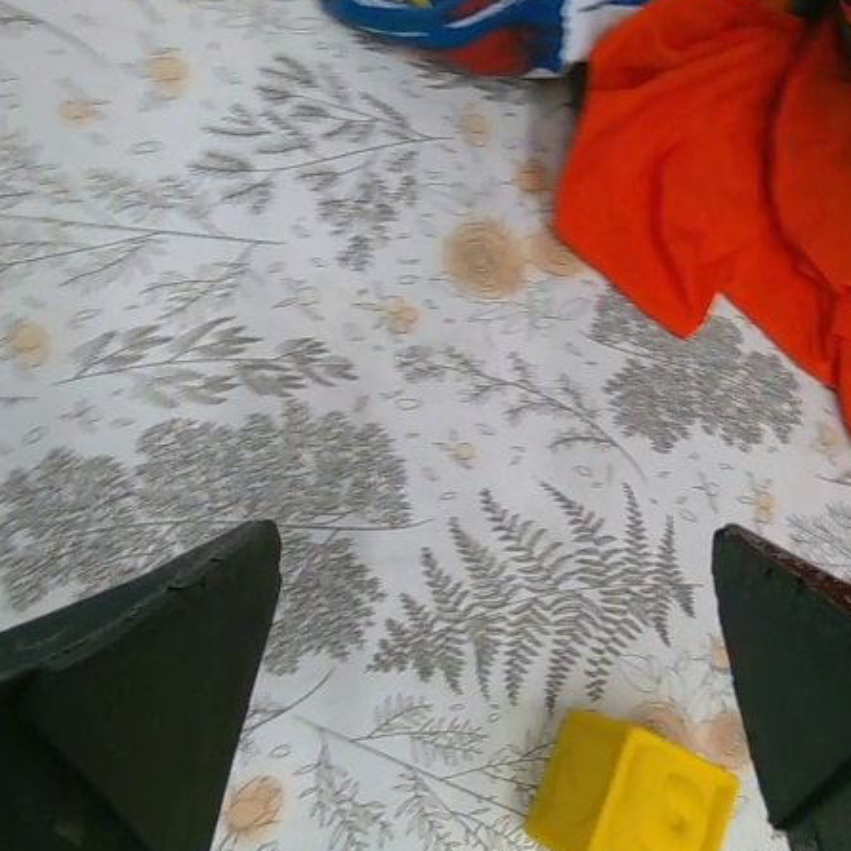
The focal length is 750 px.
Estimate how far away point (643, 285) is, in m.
0.37
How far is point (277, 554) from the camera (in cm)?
14.9
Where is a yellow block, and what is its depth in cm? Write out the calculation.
Location: (632, 808)
Edges: (544, 776), (722, 843)
Size in pixels = √((722 - 544)² + (843 - 776)²) = 190 px
Real size ≈ 7.3 cm
Depth = focal length · real size / size in pixels = 750 · 7.3 / 190 = 28.8 cm
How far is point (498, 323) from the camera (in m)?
0.35
